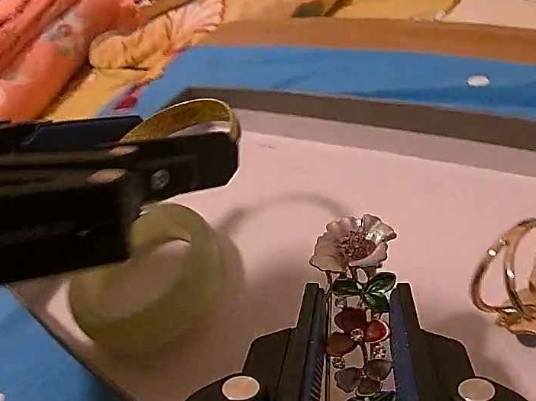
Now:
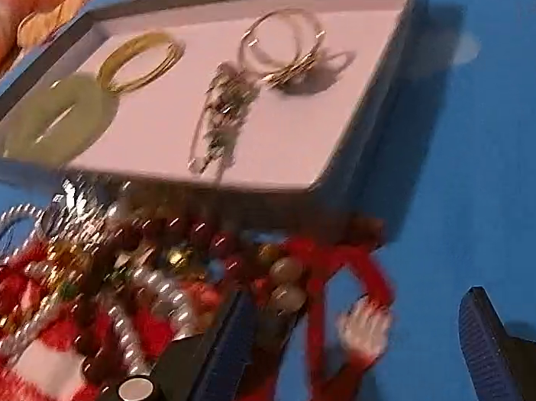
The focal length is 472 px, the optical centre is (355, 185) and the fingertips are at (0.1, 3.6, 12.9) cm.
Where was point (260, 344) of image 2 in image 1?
out of view
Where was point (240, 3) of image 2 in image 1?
[413, 137]
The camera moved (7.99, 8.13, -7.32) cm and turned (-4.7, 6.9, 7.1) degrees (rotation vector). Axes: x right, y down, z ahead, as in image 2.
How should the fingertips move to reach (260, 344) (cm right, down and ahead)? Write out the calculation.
Match in image 1: out of view, so can't triangulate
Depth ≈ 14.8 cm
Right of the camera ≈ -3.2 cm
Down from the camera ≈ 5.3 cm
From the fingertips = (right, down, depth) − fingertips = (-3.2, 5.3, 14.8) − (0.1, 3.6, 12.9) = (-3.3, 1.7, 1.9) cm
Is that point where the fingertips would close? no
